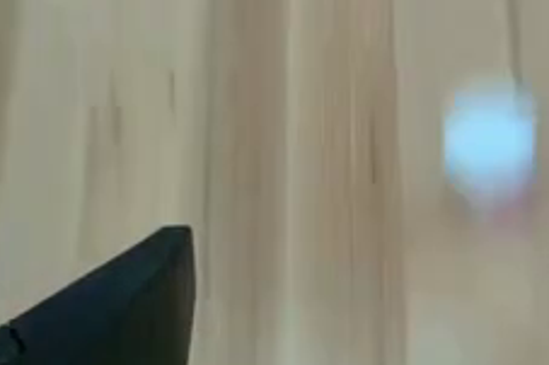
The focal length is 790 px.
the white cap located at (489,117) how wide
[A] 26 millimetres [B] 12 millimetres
A
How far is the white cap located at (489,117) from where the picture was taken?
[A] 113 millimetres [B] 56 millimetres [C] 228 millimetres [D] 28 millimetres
C
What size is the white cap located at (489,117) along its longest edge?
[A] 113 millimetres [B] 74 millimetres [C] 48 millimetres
C
